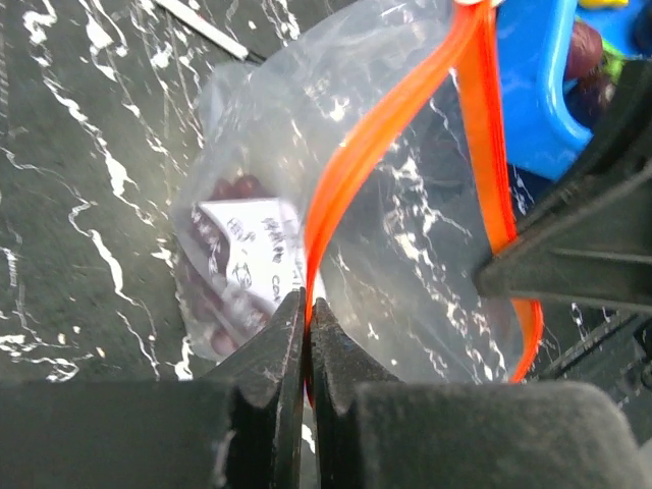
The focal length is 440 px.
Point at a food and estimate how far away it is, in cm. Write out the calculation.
Position in the image: (586, 41)
Endpoints: (580, 76), (590, 28)
Size in the image = √((590 − 580)² + (76 − 28)²) = 49 px
True size ≈ 4.2 cm
Distance = focal length × true size / size in the image = 440 × 4.2 / 49 = 37.7 cm
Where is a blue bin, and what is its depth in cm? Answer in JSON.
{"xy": [547, 138], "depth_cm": 33.1}
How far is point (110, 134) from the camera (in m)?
0.334
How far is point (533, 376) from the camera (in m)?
0.431
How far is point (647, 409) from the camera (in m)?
0.466
